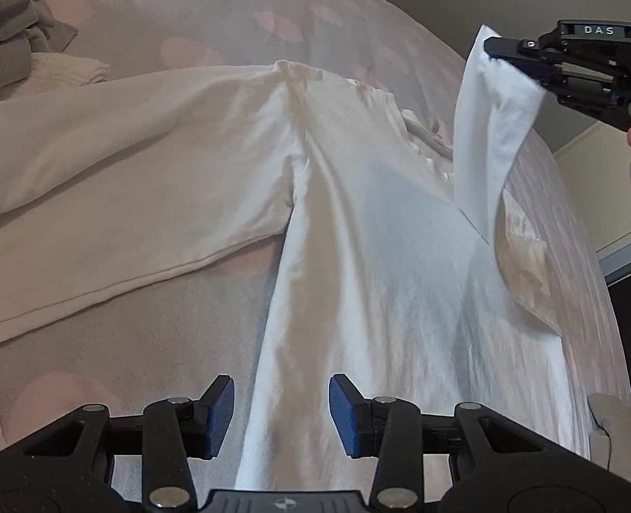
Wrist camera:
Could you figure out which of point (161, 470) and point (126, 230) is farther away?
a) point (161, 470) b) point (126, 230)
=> b) point (126, 230)
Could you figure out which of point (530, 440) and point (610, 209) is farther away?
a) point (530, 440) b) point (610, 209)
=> b) point (610, 209)
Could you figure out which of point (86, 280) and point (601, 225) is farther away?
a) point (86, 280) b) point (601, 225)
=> b) point (601, 225)
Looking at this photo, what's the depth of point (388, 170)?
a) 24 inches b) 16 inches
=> b) 16 inches
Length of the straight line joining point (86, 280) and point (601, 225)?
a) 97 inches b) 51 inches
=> a) 97 inches
